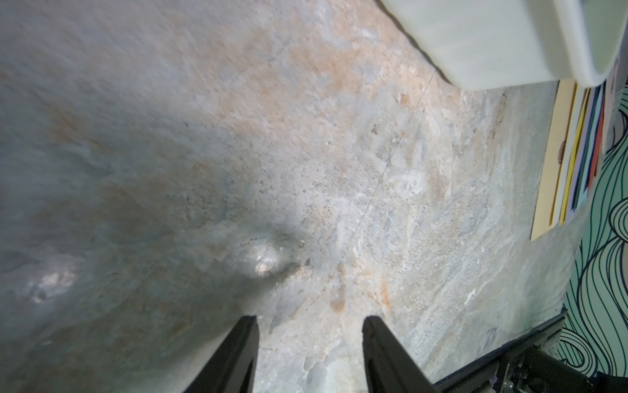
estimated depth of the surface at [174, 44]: 7.4 centimetres
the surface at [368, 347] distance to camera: 8.7 centimetres
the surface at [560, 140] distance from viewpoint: 28.6 centimetres
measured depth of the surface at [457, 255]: 20.2 centimetres
